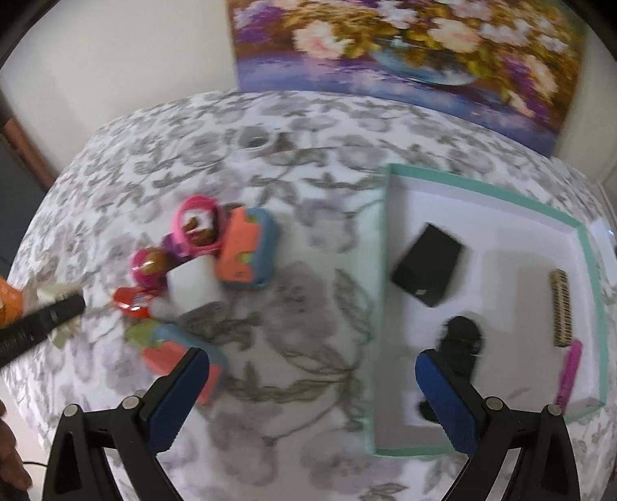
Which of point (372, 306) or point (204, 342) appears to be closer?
point (204, 342)

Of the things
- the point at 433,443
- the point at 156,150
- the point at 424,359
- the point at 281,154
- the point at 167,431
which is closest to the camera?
the point at 167,431

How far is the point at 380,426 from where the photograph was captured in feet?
0.44

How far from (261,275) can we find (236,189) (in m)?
0.12

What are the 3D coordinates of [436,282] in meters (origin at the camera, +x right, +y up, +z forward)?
(0.087, -0.020, 0.153)

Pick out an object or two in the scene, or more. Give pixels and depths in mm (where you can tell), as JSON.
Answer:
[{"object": "teal-rimmed tray", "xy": [483, 188], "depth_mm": 203}, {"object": "black adapter", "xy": [427, 270], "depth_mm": 158}, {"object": "orange-and-blue block", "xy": [247, 254], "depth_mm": 190}, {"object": "pink stick", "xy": [569, 374]}, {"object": "white cube charger", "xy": [194, 284], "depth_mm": 173}, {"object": "studded gold bar", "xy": [560, 307]}]

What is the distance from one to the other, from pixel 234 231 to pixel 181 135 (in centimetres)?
25.6

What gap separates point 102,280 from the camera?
21.1 centimetres

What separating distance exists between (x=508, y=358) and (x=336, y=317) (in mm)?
156

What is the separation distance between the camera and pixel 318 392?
15.3 cm

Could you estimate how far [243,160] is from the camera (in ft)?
0.85

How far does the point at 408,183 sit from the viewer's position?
0.22m

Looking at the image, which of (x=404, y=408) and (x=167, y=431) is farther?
(x=404, y=408)

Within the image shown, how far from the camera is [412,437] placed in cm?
12.8

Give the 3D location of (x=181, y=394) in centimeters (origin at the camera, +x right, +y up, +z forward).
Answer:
(-4.8, -5.2, 7.3)

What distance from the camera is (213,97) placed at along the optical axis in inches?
15.30

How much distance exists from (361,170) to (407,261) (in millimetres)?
127

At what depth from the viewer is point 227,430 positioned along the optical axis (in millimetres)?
141
